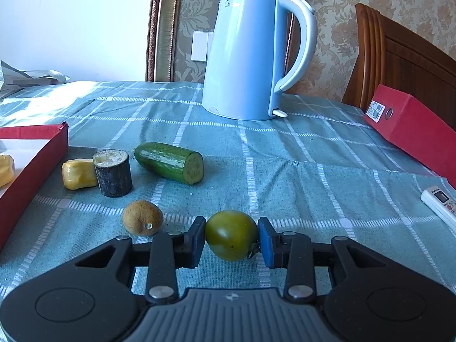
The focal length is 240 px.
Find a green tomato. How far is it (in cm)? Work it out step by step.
Position in the image: (232, 235)
Edges: (228, 209), (236, 261)
Size in the image = √((236 − 228)² + (261 − 209)²) = 53 px
Real size ≈ 2.9 cm
Depth = focal length × real size / size in the image = 240 × 2.9 / 53 = 13.1 cm
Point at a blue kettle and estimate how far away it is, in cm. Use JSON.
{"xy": [249, 56], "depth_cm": 36.2}
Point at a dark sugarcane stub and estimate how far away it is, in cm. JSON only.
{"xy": [113, 173], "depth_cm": 18.9}
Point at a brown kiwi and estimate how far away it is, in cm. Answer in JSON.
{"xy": [142, 217], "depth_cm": 15.8}
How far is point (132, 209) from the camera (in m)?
0.159
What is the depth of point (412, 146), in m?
0.339
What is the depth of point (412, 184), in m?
0.284
